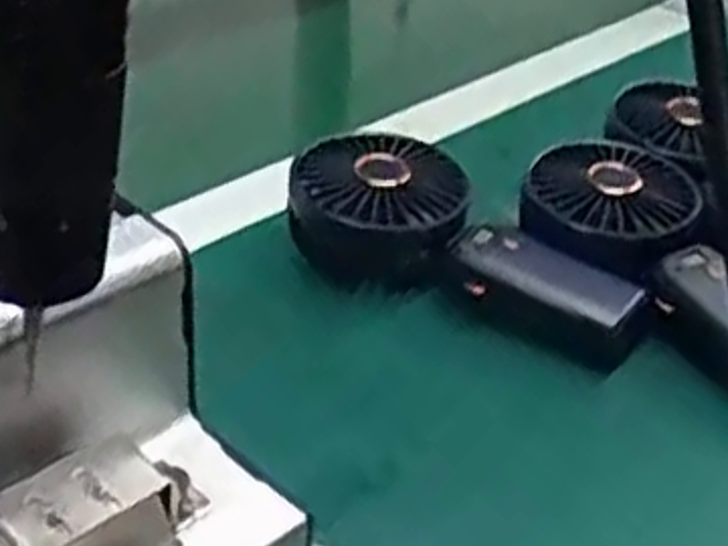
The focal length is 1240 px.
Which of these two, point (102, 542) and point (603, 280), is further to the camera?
point (603, 280)

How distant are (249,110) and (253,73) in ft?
0.134

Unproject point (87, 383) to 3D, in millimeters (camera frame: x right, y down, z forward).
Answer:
(-85, 34, 387)

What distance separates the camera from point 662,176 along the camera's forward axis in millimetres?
613

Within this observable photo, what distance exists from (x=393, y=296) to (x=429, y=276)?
2.3 cm

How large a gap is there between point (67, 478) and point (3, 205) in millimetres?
92

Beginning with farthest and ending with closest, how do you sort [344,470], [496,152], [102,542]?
1. [496,152]
2. [344,470]
3. [102,542]

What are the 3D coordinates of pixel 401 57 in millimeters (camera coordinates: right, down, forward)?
(41, -235, 1345)

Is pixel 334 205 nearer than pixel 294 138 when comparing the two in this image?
Yes

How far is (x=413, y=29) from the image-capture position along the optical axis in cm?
132.7

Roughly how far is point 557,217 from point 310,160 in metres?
0.125

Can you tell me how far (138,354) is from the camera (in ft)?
1.282

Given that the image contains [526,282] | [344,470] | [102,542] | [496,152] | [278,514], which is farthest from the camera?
[496,152]

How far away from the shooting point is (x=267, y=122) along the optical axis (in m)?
1.313

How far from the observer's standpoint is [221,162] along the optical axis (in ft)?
4.390

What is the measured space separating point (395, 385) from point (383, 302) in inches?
2.54

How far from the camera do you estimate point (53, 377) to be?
0.382 meters

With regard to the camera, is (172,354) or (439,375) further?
(439,375)

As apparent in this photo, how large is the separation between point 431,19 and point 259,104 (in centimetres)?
20.4

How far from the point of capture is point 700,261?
0.566m

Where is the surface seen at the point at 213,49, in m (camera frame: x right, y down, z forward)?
(-0.154, -0.230, 1.280)

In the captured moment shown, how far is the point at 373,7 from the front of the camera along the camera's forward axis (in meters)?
1.326

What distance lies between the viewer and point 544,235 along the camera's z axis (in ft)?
1.942
